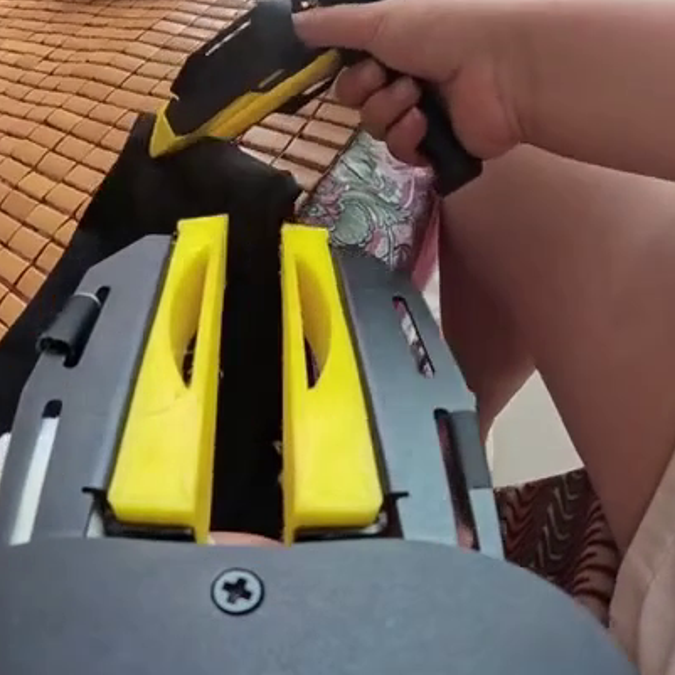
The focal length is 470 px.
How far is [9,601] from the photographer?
0.04 metres

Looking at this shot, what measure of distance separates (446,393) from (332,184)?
0.33 meters

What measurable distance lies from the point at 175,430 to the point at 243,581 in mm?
27

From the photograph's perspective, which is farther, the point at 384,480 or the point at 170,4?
the point at 170,4

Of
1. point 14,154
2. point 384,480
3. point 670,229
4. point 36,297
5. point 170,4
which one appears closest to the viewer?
point 384,480

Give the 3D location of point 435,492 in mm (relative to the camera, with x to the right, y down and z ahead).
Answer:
(15, 24, 71)

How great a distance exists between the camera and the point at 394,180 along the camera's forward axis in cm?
40.5

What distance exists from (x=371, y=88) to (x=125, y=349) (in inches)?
7.32

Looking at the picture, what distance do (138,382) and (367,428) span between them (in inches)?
1.53

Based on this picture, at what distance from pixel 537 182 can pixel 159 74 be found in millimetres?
407

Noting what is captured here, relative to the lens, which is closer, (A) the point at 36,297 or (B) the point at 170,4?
(A) the point at 36,297

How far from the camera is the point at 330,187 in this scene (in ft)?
1.26

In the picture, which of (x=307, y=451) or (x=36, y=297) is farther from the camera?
(x=36, y=297)

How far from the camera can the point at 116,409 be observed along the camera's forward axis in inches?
2.82

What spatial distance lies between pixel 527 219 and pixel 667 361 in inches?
5.13

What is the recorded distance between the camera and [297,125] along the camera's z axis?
1.343ft

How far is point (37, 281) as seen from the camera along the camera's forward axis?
33.8cm

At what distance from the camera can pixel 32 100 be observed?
17.08 inches

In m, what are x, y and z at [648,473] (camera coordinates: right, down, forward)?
(0.158, 0.076, 0.216)

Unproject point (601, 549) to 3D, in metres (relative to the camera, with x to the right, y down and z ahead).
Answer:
(0.163, 0.136, 0.263)

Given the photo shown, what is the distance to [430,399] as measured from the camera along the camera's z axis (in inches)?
3.27

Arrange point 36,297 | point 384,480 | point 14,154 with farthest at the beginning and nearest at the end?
point 14,154 → point 36,297 → point 384,480

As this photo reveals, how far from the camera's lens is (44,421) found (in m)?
0.07
